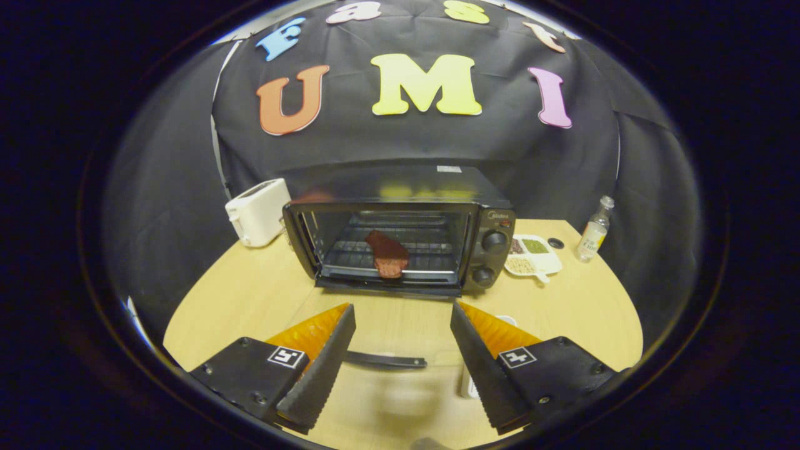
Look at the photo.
1. Which way would a fan aimed from the food at (390,254) at the white pop-up toaster at (254,210) push the air, left or right as seen by the camera?
left
2. Suppose a straight sweep across the picture passes the food at (390,254) and then the white pop-up toaster at (254,210). Does it end on the left or right side?
left
3. A list sorted from nearest to farthest from the camera puts the black toaster oven at (434,205) before the white pop-up toaster at (254,210). Is that order wrong or correct?
correct
